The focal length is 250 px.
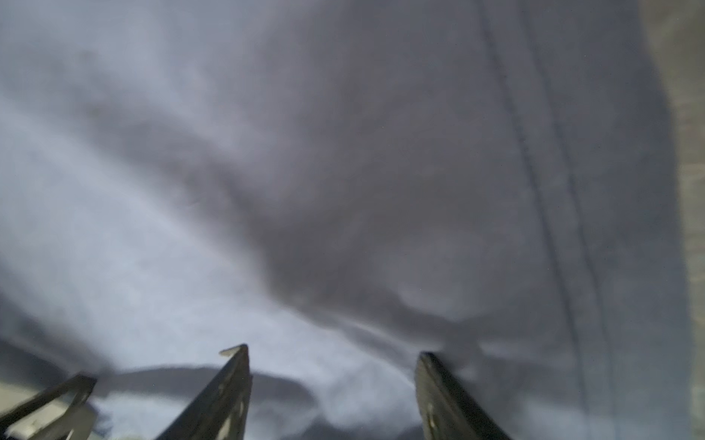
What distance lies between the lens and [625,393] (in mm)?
82

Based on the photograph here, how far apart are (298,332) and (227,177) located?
0.231ft

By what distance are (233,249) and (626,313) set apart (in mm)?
127

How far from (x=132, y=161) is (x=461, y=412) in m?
0.135

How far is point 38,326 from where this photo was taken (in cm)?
21.1

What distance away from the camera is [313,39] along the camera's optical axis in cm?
6.5

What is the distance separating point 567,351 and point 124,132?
16.6 cm

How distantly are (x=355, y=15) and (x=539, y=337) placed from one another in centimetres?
10.1

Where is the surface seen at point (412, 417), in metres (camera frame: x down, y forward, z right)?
(0.083, 0.114, 0.026)

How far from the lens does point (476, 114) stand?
0.063 m

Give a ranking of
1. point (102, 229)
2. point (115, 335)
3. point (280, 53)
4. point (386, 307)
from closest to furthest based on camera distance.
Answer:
1. point (280, 53)
2. point (386, 307)
3. point (102, 229)
4. point (115, 335)

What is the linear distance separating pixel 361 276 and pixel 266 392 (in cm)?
10.4

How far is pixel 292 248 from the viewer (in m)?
0.095

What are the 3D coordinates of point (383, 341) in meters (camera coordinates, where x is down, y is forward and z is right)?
(0.045, 0.101, 0.012)

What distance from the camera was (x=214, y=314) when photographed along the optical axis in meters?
0.124

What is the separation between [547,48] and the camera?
5.5 centimetres

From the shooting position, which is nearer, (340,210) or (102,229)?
(340,210)

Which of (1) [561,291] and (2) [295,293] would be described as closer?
(1) [561,291]

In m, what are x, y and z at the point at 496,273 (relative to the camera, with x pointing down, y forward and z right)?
(0.015, 0.078, 0.042)

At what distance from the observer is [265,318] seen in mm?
116

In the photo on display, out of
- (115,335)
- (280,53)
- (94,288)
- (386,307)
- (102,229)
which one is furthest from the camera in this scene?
(115,335)

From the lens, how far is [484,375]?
94 mm

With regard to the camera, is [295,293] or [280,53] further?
[295,293]
